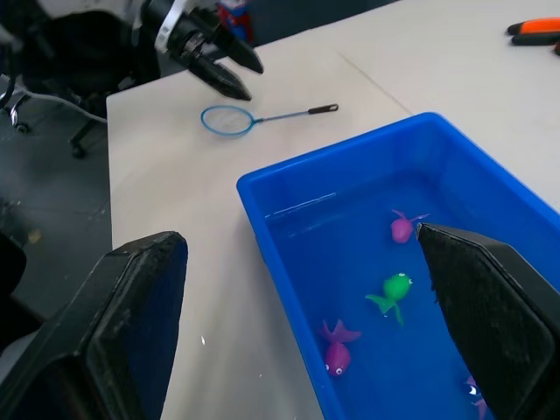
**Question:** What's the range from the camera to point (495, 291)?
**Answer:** The camera is 0.066 m from point (495, 291).

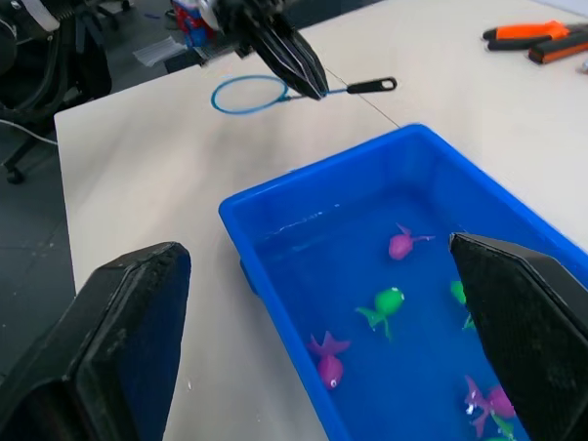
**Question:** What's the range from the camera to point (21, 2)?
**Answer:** The camera is 0.285 m from point (21, 2).

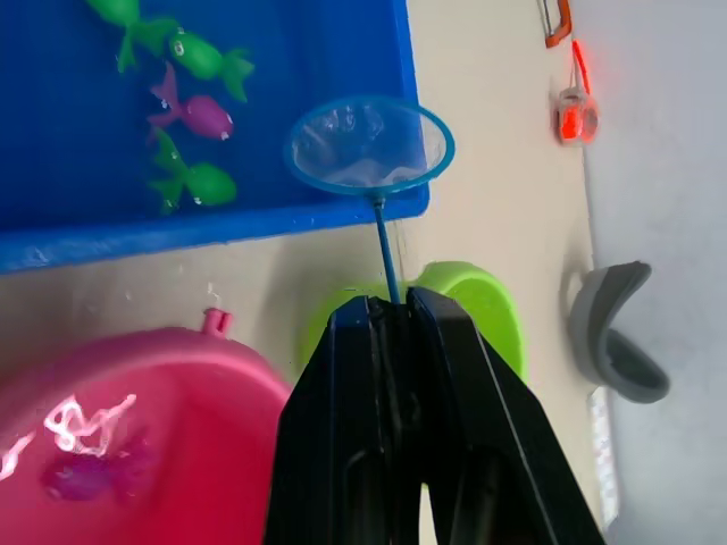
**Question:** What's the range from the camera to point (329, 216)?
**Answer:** The camera is 0.176 m from point (329, 216).

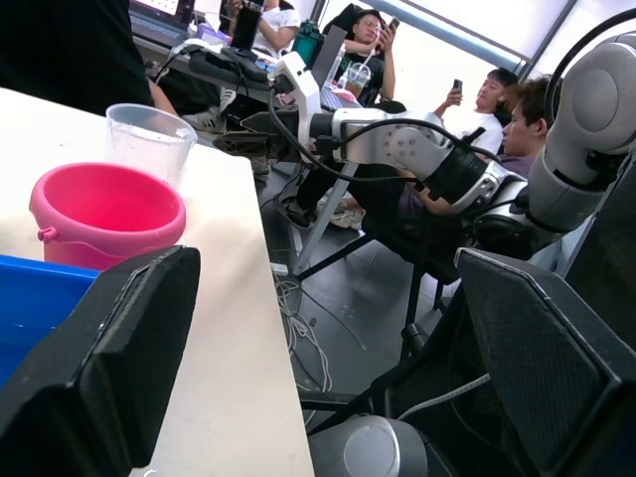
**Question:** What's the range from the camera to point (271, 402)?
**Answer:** The camera is 0.301 m from point (271, 402).

